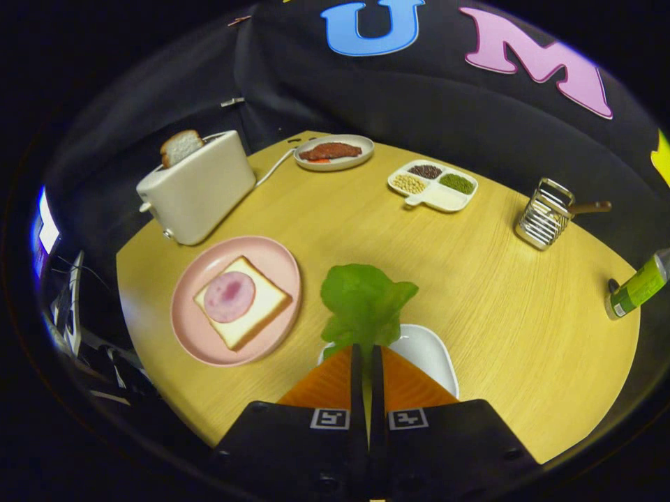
Camera-to-point at <431, 405> range? Round it. Tell me briefly.
I'd estimate 7 centimeters.
Between the point at <379, 219> and the point at <481, 319>, which is nearer the lens? Tell me briefly.
The closer one is the point at <481, 319>.
From this vantage point, how far off is the point at <367, 224>? Round it. Tell me briefly.
It's roughly 36 centimeters from the lens.
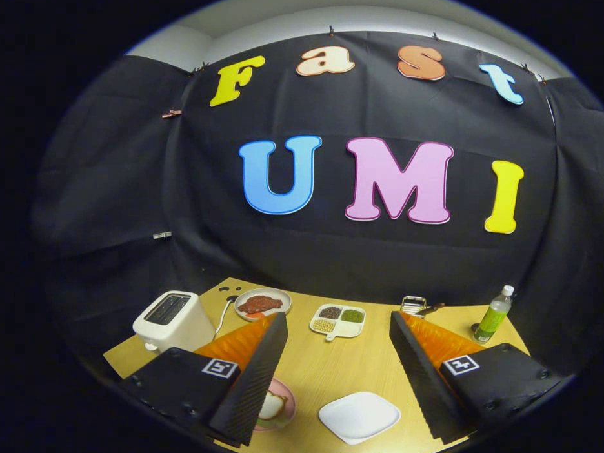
Camera-to-point at <267, 244> range? Round it. Tell me briefly.
I'd estimate 84 centimeters.
Between the point at <201, 132> and the point at <352, 137>, which is nearer the lens? Tell me briefly.
The closer one is the point at <352, 137>.
From this vantage point, how far off is the point at <515, 182>? Round it. Tell me briefly.
It's roughly 42 centimeters from the lens.
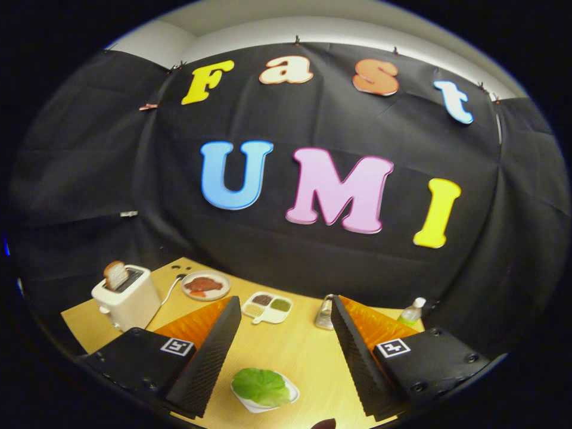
Camera-to-point at <174, 111> range? Round it. Tell me briefly.
I'd estimate 80 centimeters.
Between the point at <301, 77> and the point at <161, 147>, which is nearer the lens? Tell me briefly.
The closer one is the point at <301, 77>.
From this vantage point, how far off is the point at <322, 143>? Round it. Tell me briefly.
It's roughly 64 centimeters from the lens.
